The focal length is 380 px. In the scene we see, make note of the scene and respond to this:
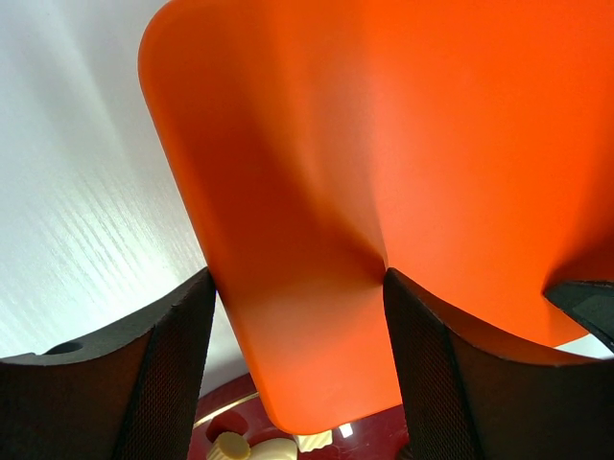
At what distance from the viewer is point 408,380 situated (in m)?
0.114

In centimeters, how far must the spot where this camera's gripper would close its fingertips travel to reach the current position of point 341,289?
1.8

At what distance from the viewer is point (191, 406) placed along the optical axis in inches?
4.41

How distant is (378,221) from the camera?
0.136m

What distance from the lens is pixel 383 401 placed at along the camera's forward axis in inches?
6.72

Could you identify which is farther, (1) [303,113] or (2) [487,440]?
(1) [303,113]

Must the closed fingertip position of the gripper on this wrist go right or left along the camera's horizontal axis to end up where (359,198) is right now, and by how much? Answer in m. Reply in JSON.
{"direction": "right", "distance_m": 0.021}

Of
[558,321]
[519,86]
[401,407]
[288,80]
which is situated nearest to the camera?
[288,80]

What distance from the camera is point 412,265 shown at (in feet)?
0.483

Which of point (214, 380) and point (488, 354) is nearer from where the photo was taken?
point (488, 354)

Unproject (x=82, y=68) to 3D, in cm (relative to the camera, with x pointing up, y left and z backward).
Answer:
(6.6, 9.0, -14.9)

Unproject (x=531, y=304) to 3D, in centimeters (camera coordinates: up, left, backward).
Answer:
(-3.3, -10.3, -17.1)

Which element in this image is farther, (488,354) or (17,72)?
(17,72)

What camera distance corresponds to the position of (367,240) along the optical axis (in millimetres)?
138

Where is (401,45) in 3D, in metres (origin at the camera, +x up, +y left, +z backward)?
(0.058, -0.029, -0.115)

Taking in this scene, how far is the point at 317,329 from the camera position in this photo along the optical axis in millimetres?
147

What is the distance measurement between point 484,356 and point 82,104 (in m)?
0.170

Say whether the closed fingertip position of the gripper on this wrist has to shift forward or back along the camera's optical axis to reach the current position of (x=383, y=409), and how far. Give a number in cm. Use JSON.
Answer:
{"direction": "forward", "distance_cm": 2.4}

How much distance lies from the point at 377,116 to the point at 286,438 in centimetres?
23.0

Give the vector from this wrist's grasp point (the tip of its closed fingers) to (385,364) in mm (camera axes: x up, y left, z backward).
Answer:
(-39, -37, -13)

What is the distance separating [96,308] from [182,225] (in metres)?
0.063

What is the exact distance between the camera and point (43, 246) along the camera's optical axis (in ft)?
0.567

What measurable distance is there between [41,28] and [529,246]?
0.213 meters

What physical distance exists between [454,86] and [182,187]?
0.095 metres

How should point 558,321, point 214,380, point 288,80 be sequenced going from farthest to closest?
point 214,380
point 558,321
point 288,80

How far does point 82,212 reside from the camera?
17.1 centimetres

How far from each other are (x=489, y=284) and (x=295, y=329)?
3.36 inches
